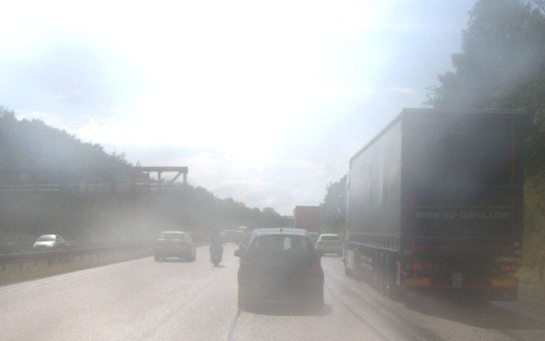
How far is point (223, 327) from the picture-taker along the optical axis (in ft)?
49.6

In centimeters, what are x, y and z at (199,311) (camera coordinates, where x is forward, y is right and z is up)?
(1794, -139, -255)

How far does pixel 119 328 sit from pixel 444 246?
7474 millimetres

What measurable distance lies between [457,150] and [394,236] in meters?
2.75

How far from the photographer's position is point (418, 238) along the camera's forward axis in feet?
63.3

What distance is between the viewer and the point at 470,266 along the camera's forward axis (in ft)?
63.7

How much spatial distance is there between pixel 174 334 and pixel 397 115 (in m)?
8.62

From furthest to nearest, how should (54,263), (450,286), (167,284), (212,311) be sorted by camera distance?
(54,263)
(167,284)
(450,286)
(212,311)

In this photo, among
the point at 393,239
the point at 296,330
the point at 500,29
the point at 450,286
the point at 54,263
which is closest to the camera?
the point at 296,330

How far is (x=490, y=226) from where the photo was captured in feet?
63.2

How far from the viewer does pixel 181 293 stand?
75.8 ft

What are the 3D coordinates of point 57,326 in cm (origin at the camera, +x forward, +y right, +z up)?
(1494, -340, -235)

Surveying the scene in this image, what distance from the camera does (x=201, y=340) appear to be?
13201mm

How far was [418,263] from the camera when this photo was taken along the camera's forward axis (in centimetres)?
1934

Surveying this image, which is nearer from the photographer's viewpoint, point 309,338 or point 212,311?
point 309,338

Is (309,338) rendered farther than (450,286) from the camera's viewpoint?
No

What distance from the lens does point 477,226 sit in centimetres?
1924

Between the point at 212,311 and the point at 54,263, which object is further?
the point at 54,263

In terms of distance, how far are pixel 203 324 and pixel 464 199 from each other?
6499 millimetres

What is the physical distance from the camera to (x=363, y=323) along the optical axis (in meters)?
15.9

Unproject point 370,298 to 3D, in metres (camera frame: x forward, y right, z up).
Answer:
(21.65, 2.26, -2.80)

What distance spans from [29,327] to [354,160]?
62.5ft

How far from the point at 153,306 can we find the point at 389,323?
5658 millimetres
